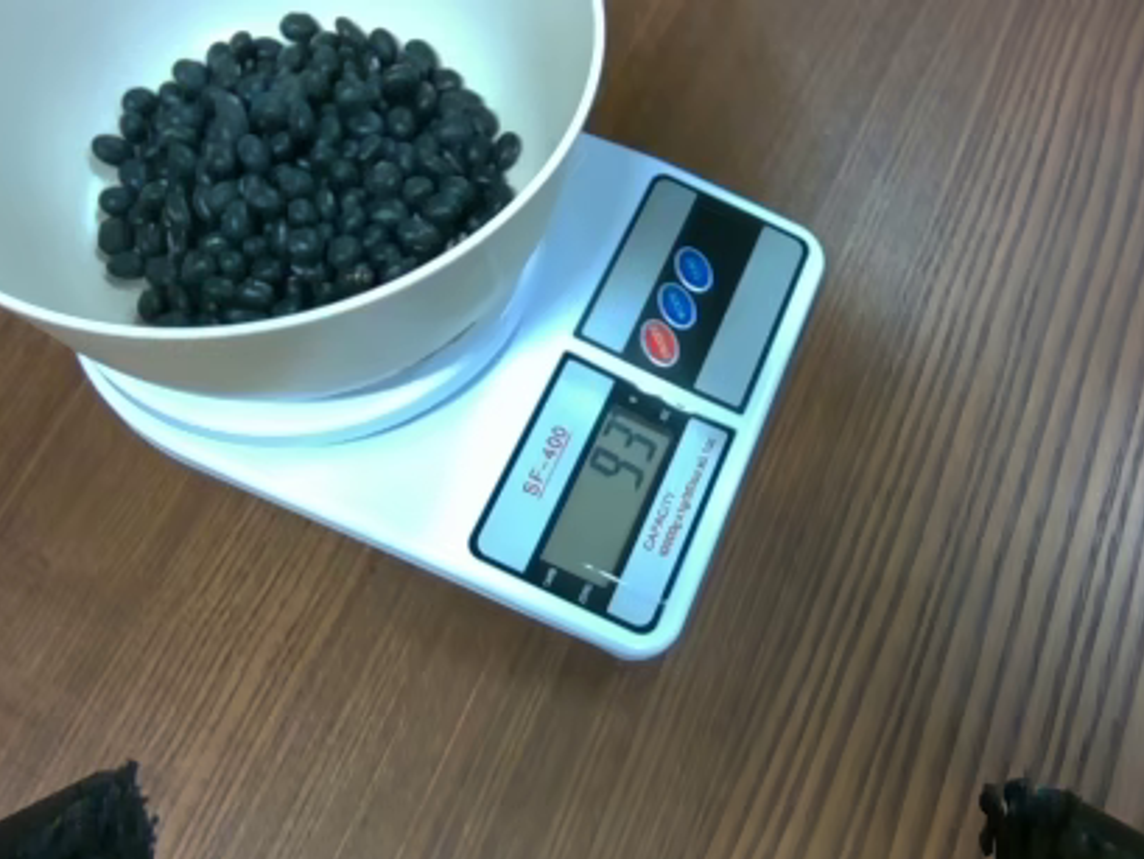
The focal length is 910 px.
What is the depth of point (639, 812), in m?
0.25
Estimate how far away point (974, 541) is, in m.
0.28
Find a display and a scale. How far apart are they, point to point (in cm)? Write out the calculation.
Display: pixel (630, 449), depth: about 26.3 cm
Scale: pixel (538, 465), depth: about 25.7 cm
Difference in the image plane: about 2.7 cm
Depth difference = 26.3 - 25.7 = 0.6 cm
Straight-line distance = sqrt(difference in the image plane^2 + depth difference^2) = sqrt(2.7^2 + 0.6^2) = 2.8 cm
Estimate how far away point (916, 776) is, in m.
0.25
